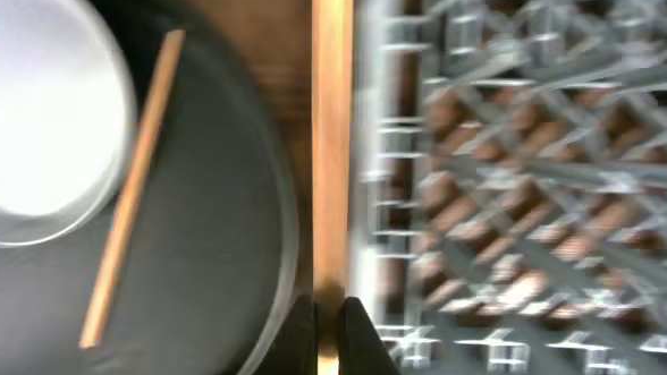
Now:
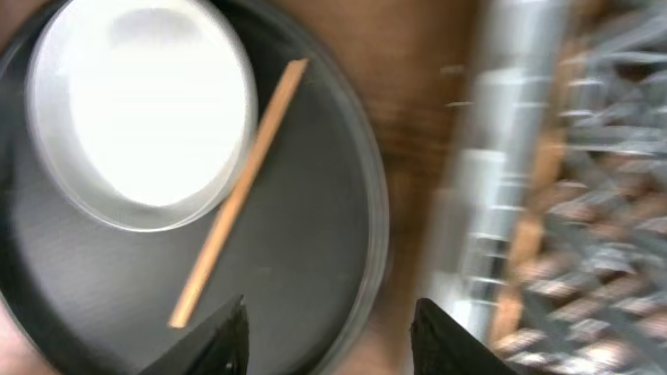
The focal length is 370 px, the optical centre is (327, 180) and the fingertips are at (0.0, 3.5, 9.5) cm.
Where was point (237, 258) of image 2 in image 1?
[146, 256]
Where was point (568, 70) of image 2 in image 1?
[444, 9]
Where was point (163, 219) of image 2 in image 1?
[52, 225]
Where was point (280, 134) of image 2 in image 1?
[170, 113]
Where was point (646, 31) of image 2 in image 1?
out of view
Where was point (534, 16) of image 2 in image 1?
out of view
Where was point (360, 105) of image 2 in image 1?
[244, 70]
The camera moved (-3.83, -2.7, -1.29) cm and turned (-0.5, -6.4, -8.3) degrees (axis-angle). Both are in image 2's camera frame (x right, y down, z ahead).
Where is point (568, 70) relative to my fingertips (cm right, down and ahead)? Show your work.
Match in image 1: (444, 9)
Lens distortion: small
Without the rotation = (444, 9) rotated by (0.5, 6.4, 8.3) degrees = (517, 20)
Disparity in x = 517 - 568 = -51 px
Pixels from centre = 517 - 327 = 190 px
Depth = (focal length * move right - pixels from centre * move ahead) / disparity = (370 * (-3.83) - 190 * (-1.29)) / (-51) = (-1417.1 - (-245.1)) / (-51) = -1172 / (-51) = 23.0 cm
Right of the camera: about 15.2 cm
Down from the camera: about -6.9 cm
Offset = (right, down, depth) - fingertips = (15.2, -6.9, 23.0) - (0.0, 3.5, 9.5) = (15.2, -10.4, 13.5) cm
Between the fingers? no
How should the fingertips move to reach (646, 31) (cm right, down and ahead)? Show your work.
Match in image 1: out of view, so can't triangulate
Depth: about 21.7 cm
Right of the camera: about 18.9 cm
Down from the camera: about -8.9 cm
Offset = (right, down, depth) - fingertips = (18.9, -8.9, 21.7) - (0.0, 3.5, 9.5) = (18.9, -12.4, 12.2) cm
Between the fingers? no
